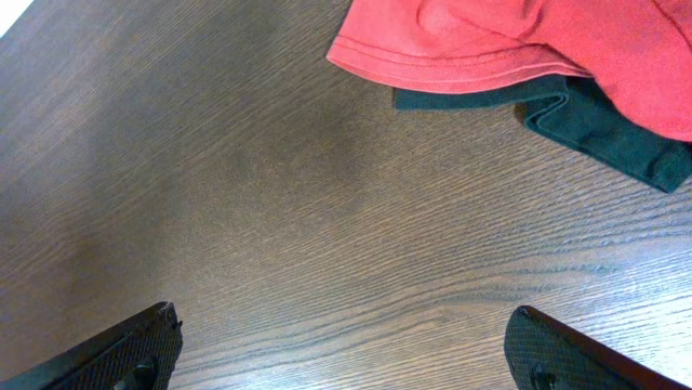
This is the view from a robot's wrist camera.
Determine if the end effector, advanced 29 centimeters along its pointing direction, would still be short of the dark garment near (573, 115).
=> no
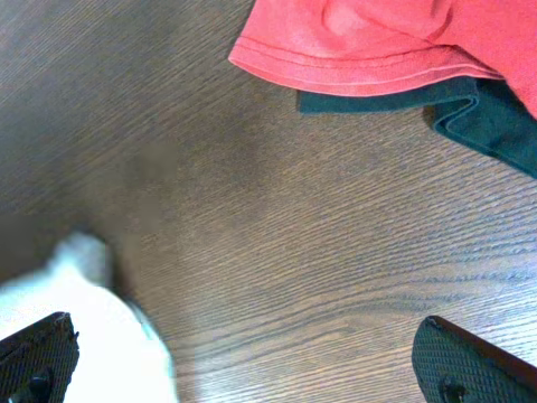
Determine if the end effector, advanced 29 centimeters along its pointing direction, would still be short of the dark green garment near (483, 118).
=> no
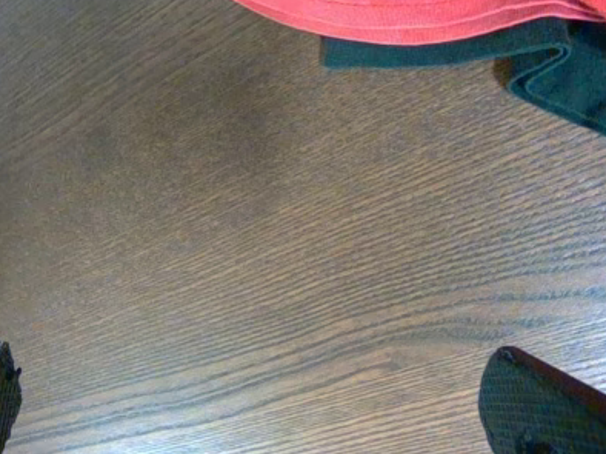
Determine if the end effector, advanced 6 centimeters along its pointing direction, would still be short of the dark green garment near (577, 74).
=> yes
